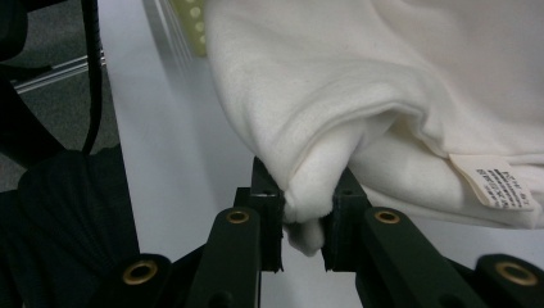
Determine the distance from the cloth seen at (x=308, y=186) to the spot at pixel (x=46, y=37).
166.0 cm
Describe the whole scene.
A black gripper pinches part of a white fabric item above a pale, smooth surface. A printed tag is attached to the fabric, and part of a yellow-green object shows at the top. Dark fabric, a black cable and a grey floor are visible on the left.
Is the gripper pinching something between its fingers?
Yes, it is.
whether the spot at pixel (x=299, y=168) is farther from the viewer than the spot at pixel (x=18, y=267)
no
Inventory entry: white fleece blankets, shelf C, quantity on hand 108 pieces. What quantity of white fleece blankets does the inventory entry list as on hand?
The entry lists 108 pieces on hand.
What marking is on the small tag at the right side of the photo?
Dark printed text
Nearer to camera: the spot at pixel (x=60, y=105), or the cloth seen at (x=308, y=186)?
the cloth seen at (x=308, y=186)
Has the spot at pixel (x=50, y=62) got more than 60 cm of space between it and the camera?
yes
